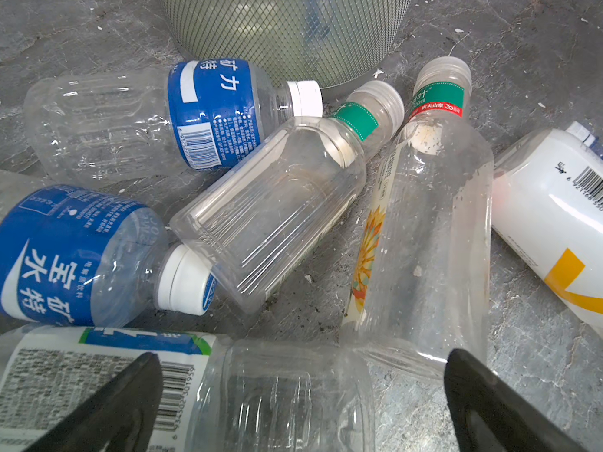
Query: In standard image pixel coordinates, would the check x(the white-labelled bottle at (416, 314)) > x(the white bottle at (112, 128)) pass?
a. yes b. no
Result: a
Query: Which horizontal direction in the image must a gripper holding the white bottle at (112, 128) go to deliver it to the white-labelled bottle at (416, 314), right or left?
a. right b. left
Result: a
